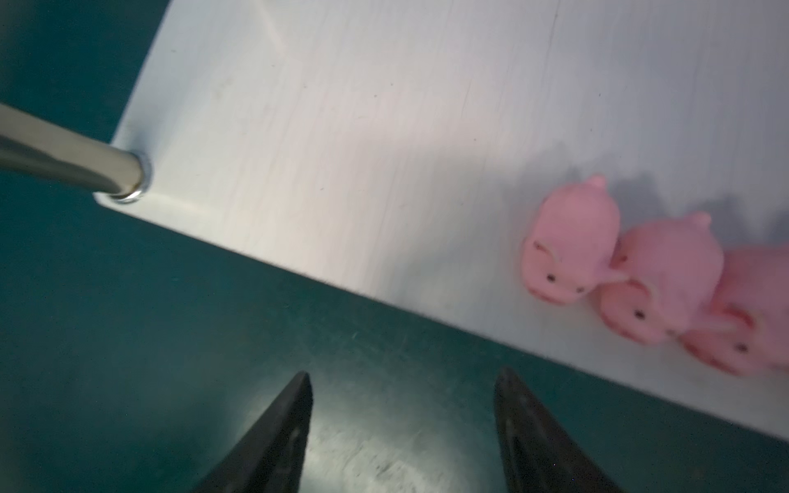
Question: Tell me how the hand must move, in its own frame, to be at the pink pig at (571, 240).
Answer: 6.9 centimeters right / 3.6 centimeters up / 3.2 centimeters forward.

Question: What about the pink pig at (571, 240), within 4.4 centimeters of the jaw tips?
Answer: No.

